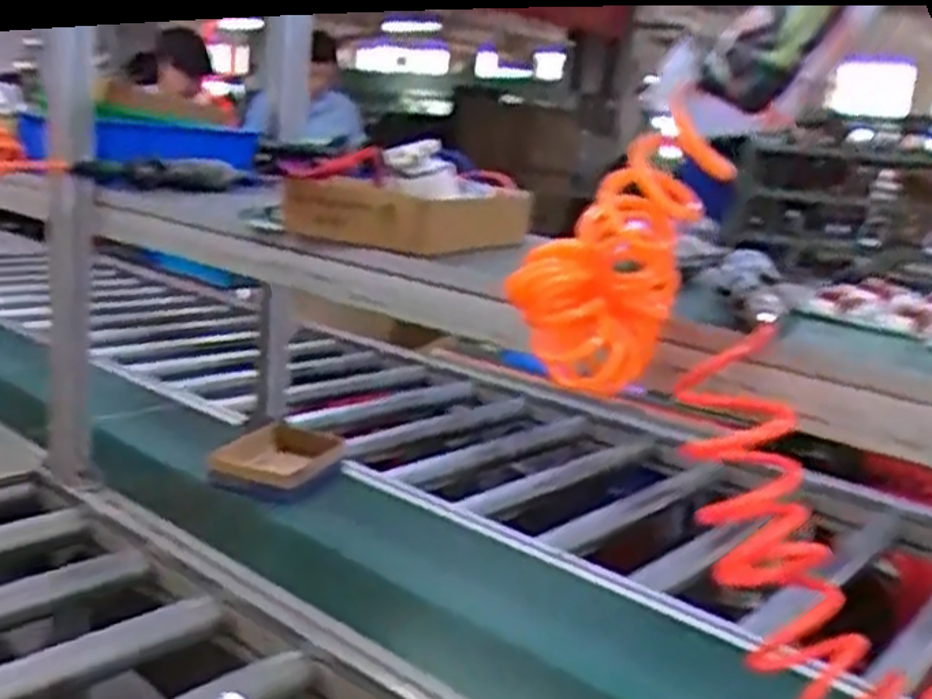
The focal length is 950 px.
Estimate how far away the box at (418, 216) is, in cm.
101.0
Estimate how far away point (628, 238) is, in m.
0.584
